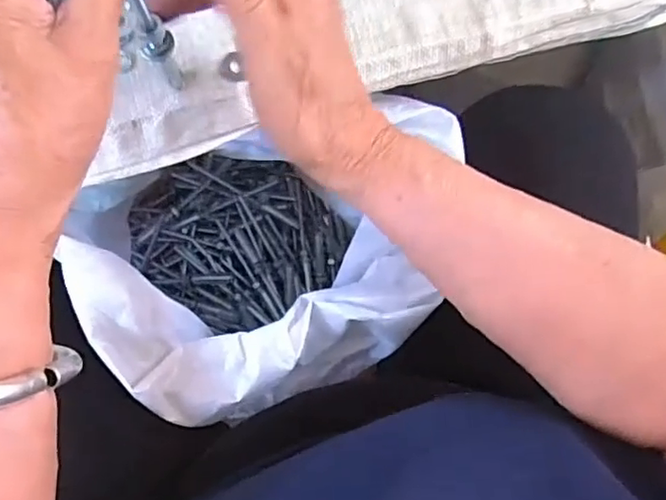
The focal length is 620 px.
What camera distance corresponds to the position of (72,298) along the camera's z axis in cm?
38.4

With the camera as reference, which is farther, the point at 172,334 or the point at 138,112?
the point at 172,334

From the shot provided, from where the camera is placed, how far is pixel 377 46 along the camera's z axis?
39.1cm

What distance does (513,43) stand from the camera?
0.413m

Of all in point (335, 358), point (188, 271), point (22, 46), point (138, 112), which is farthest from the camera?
point (188, 271)

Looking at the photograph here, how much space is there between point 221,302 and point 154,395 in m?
0.273

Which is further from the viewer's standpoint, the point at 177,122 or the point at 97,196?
the point at 97,196

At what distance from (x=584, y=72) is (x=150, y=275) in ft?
1.765

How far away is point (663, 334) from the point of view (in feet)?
0.910

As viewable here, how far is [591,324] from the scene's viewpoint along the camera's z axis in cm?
28.8

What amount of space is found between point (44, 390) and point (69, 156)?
95 millimetres

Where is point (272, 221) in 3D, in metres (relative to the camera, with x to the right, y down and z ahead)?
(-0.073, -0.033, 0.723)

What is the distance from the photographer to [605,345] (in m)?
0.289

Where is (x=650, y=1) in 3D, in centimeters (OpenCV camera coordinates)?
(20.7, -16.3, 43.1)

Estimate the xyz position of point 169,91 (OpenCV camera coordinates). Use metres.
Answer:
(-0.099, -0.095, 0.368)

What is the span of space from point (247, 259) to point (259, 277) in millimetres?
25

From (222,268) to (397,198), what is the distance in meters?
0.433

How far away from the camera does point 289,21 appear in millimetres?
267

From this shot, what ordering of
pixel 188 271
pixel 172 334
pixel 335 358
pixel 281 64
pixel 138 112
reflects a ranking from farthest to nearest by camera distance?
pixel 188 271 > pixel 335 358 > pixel 172 334 > pixel 138 112 > pixel 281 64

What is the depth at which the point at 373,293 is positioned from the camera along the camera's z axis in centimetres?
46.8

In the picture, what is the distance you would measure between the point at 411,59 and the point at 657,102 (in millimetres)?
375

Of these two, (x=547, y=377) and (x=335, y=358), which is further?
(x=335, y=358)

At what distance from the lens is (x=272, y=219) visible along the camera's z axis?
0.723m
